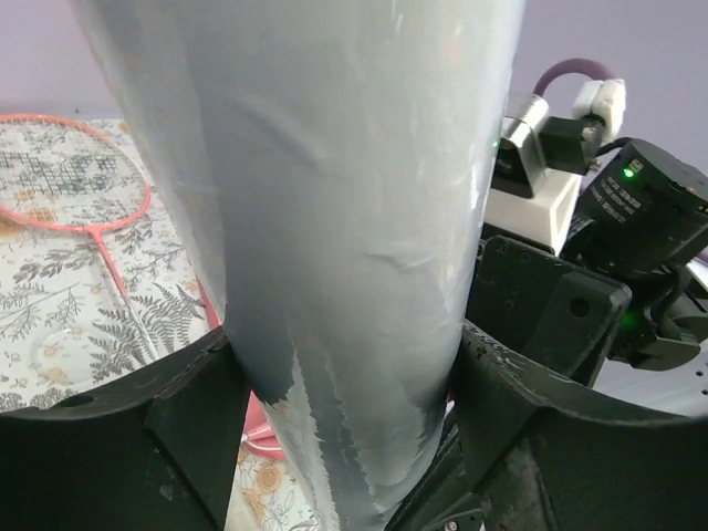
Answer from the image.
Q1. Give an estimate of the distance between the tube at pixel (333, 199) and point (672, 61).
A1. Just about 69.2 cm.

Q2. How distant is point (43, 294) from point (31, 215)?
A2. I'd say 12.0 cm.

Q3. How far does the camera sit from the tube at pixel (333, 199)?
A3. Close to 6.5 cm.

